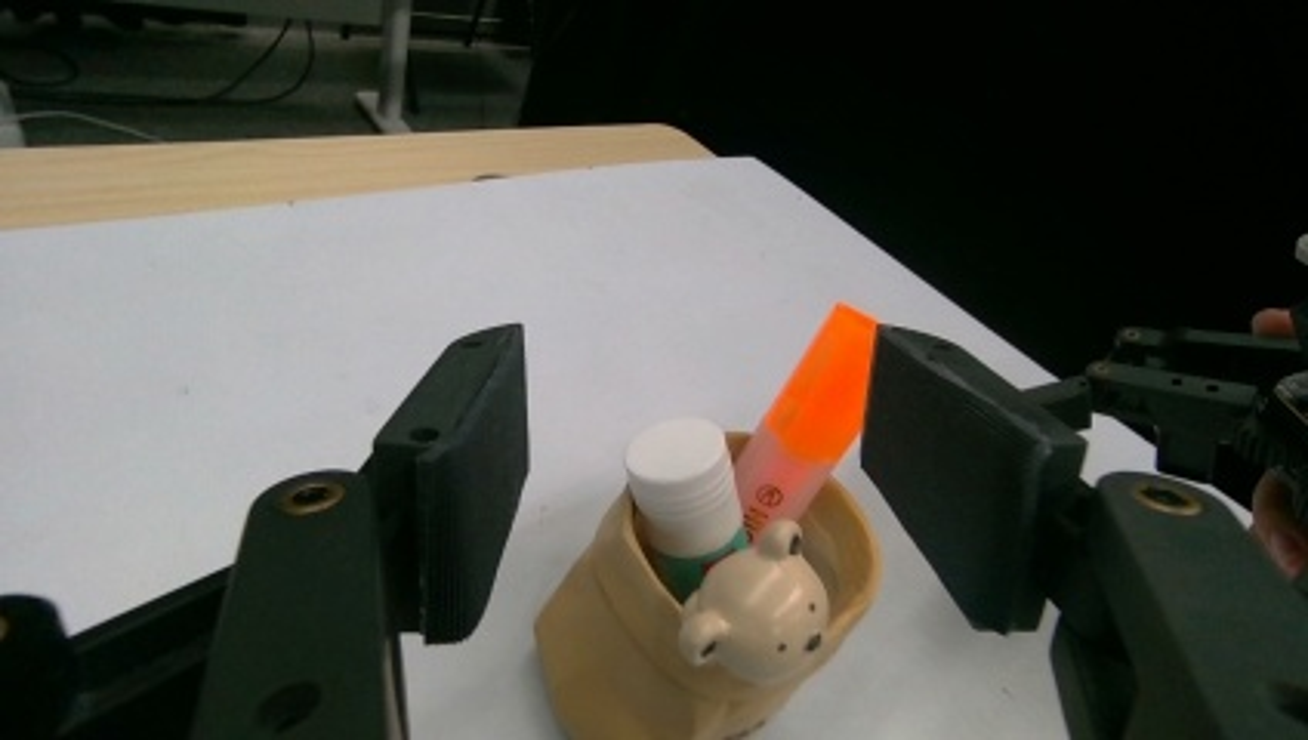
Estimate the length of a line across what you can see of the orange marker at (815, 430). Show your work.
Physical size ≈ 2.3 cm
Opposite edges: (775, 405), (845, 449)
Size in pixels = √((845 − 775)² + (449 − 405)²) = 83 px
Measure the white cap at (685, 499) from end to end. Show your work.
Physical size ≈ 3.4 cm
Opposite edges: (669, 420), (697, 556)
Size in pixels = √((697 − 669)² + (556 − 420)²) = 139 px
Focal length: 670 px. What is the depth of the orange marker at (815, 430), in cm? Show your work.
Depth = focal length × physical size / size in pixels = 670 × 2.3 / 83 = 18.6 cm
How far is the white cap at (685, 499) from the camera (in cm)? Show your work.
Depth = focal length × physical size / size in pixels = 670 × 3.4 / 139 = 16.4 cm
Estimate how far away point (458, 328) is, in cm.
31.0
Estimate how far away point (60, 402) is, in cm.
22.0
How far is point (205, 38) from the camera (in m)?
1.706
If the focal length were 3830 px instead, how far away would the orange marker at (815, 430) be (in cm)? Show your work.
Depth = focal length × physical size / size in pixels = 3830 × 2.3 / 83 = 106.1 cm
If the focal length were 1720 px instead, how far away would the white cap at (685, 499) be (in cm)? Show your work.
Depth = focal length × physical size / size in pixels = 1720 × 3.4 / 139 = 42.1 cm
